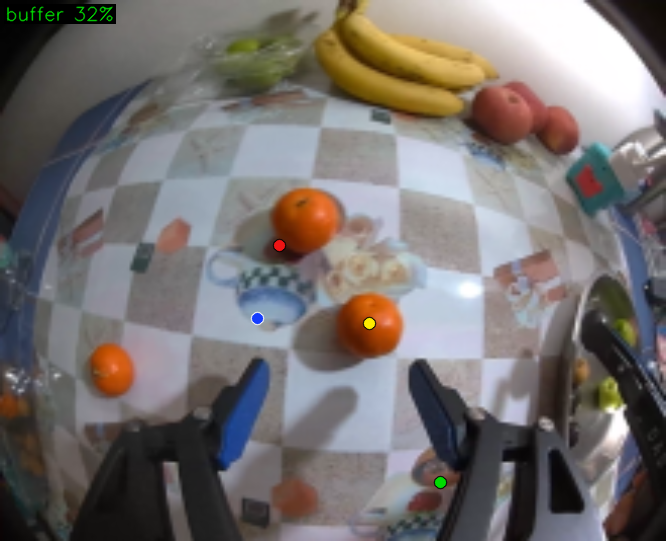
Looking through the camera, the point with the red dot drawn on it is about 6.5 inches away.
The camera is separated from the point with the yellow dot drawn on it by 4.9 inches.
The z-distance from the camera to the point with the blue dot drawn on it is 6.0 inches.
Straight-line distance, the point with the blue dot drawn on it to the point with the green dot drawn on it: 6.7 inches.
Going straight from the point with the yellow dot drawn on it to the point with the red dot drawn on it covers 3.2 inches.
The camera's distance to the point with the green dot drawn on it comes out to 5.1 inches.
